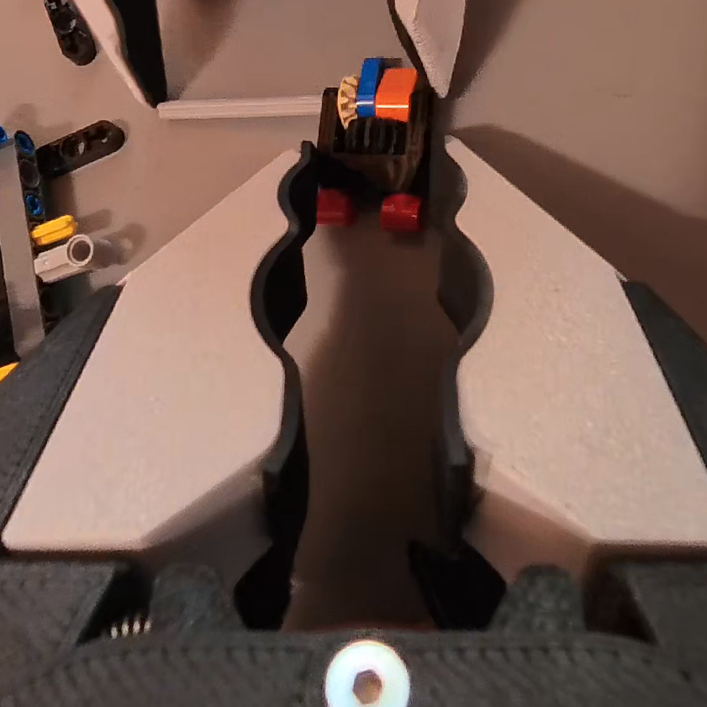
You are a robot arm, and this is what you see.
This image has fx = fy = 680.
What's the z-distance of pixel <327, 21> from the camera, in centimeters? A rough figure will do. ~15 centimeters
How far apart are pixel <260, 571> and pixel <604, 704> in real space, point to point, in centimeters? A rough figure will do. ~11 centimeters
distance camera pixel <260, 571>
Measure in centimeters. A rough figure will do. ~15 centimeters
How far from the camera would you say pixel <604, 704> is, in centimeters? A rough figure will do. ~5 centimeters
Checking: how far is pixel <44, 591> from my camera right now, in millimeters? ~65 millimeters
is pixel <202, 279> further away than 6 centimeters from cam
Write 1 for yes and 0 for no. 1
